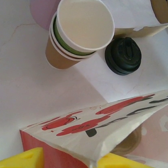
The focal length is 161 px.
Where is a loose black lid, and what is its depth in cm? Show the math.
Location: (123, 55)
Opposite edges: (123, 37), (123, 75)
Apparent size = 75 - 37 = 38 px
Real size ≈ 8.6 cm
Depth = focal length * real size / apparent size = 161 * 8.6 / 38 = 36.4 cm
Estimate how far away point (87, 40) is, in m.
0.217
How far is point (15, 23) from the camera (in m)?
0.327
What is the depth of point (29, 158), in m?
0.079
